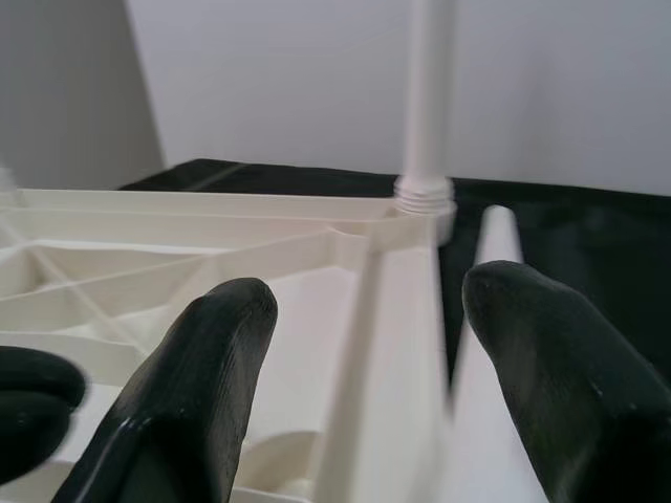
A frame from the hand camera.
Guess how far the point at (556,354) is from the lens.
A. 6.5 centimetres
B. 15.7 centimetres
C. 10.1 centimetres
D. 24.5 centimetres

A

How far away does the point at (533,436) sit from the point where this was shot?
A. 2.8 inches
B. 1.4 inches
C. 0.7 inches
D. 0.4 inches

A

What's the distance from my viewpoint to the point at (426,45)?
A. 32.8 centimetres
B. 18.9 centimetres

A

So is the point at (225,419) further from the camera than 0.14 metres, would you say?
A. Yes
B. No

B

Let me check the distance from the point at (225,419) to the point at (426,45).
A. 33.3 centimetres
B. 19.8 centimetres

A

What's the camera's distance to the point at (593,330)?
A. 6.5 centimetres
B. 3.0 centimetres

A

